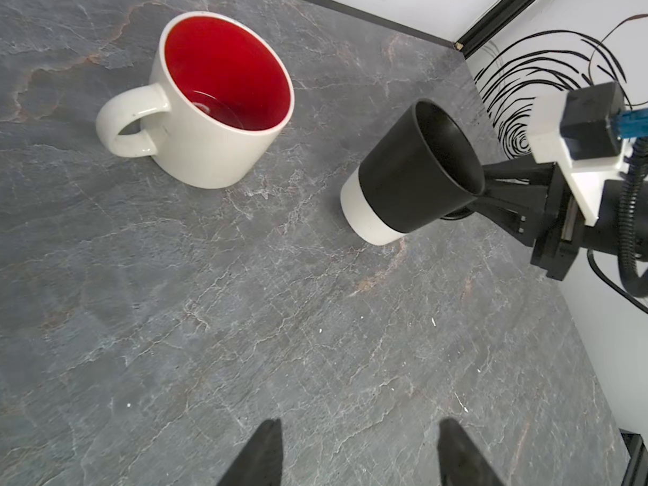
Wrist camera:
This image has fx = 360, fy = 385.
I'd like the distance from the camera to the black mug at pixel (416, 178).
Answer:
I'd say 264 mm.
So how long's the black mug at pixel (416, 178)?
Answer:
Estimated 122 mm.
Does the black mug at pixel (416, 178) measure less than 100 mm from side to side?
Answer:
Yes
